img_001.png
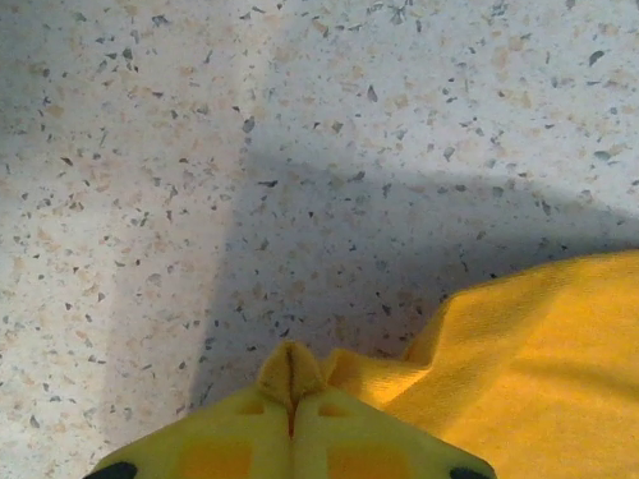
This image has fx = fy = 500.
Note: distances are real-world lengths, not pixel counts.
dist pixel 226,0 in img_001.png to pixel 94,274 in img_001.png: 8 centimetres
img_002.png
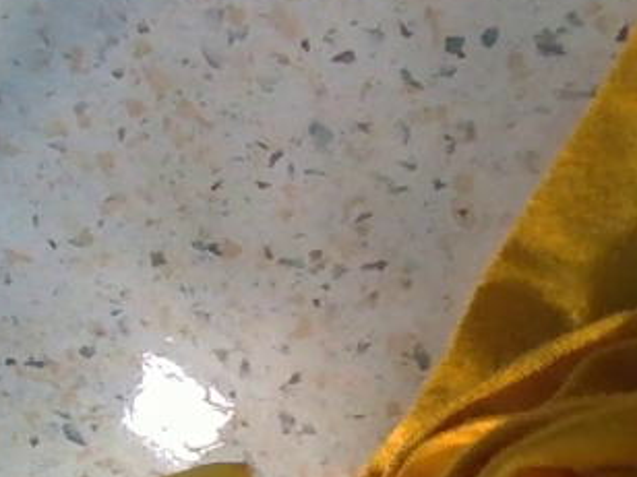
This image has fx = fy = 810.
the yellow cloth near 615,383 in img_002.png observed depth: 9 centimetres
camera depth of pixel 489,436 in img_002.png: 8 centimetres
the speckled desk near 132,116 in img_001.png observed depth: 13 centimetres
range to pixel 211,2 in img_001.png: 13 centimetres
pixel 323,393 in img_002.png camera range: 12 centimetres
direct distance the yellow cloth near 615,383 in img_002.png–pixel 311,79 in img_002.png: 6 centimetres
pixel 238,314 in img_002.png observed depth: 12 centimetres
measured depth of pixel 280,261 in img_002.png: 12 centimetres
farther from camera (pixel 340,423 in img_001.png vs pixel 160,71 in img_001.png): pixel 160,71 in img_001.png
